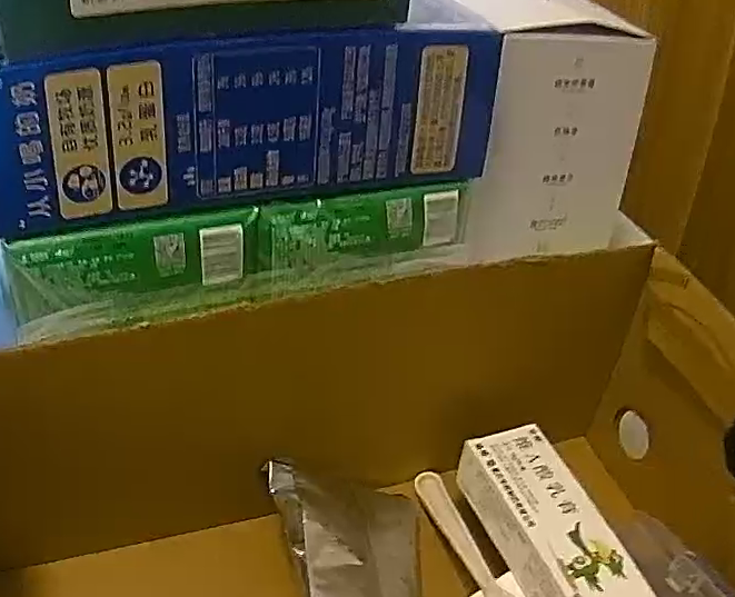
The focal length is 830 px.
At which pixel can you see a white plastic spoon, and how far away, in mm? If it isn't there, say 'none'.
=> <455, 523>, 374 mm
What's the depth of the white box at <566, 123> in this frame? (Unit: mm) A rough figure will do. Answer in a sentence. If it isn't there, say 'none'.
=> From the lens, the white box at <566, 123> is about 502 mm away.
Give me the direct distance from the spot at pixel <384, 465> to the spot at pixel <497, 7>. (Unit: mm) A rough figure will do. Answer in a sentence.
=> The 3D distance between the spot at pixel <384, 465> and the spot at pixel <497, 7> comes to 278 mm.
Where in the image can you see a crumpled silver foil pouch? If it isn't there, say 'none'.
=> <331, 569>
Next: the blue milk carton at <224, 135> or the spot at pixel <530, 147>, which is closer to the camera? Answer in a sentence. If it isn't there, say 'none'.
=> Between the blue milk carton at <224, 135> and the spot at pixel <530, 147>, the one that comes first in depth is the blue milk carton at <224, 135>.
